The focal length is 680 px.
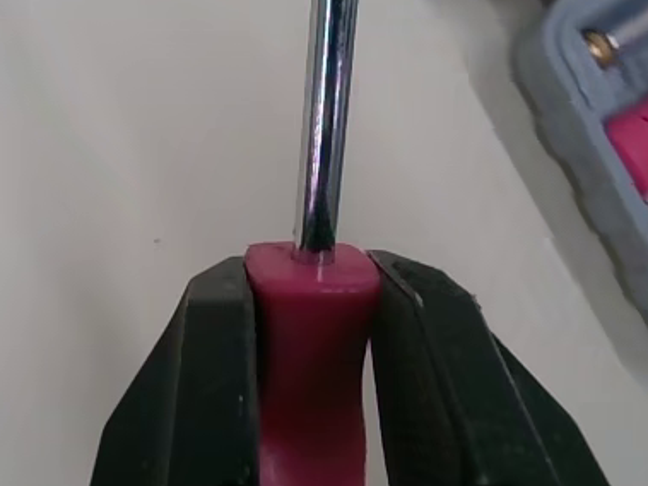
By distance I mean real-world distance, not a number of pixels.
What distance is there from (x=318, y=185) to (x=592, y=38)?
14.1 cm

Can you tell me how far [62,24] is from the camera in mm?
169

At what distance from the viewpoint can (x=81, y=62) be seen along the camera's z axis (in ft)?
0.559

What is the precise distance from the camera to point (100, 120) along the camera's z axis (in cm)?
17.1

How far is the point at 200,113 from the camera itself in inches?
7.04

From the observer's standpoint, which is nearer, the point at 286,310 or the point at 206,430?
the point at 206,430

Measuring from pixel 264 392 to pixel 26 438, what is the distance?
103 millimetres

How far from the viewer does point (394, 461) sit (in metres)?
0.084

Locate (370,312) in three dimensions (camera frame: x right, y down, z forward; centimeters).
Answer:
(0.6, 0.9, 9.0)

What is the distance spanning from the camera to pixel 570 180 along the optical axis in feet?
0.691

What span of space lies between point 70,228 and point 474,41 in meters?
0.128

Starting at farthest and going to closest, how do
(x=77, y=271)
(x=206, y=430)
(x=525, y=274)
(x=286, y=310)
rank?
1. (x=525, y=274)
2. (x=77, y=271)
3. (x=286, y=310)
4. (x=206, y=430)

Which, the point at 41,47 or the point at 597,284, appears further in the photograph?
the point at 597,284

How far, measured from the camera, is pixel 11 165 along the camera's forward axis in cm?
16.3

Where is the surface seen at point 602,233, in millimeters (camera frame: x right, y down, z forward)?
(84, -3, 213)

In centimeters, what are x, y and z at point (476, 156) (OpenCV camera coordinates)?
(4.4, -2.5, 20.1)

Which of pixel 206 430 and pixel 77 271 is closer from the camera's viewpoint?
pixel 206 430

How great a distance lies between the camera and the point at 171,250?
17.4 cm

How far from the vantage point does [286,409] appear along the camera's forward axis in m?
0.091

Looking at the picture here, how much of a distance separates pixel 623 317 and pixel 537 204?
0.144 ft

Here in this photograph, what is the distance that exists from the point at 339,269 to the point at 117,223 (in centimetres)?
9.8

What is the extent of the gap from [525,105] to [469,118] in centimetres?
2.0

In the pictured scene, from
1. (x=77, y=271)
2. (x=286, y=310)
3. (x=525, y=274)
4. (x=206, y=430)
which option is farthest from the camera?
(x=525, y=274)
